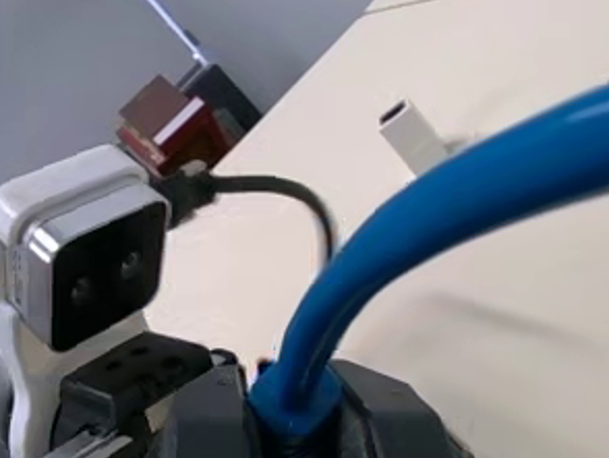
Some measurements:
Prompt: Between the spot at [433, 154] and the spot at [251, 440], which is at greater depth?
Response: the spot at [433, 154]

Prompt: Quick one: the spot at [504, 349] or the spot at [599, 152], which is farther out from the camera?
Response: the spot at [504, 349]

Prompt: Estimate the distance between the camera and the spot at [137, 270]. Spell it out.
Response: twenty-three centimetres

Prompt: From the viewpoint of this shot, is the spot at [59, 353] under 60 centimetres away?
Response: yes

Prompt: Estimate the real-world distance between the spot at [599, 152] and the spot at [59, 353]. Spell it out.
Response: nineteen centimetres

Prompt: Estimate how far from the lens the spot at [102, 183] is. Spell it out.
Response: twenty-one centimetres

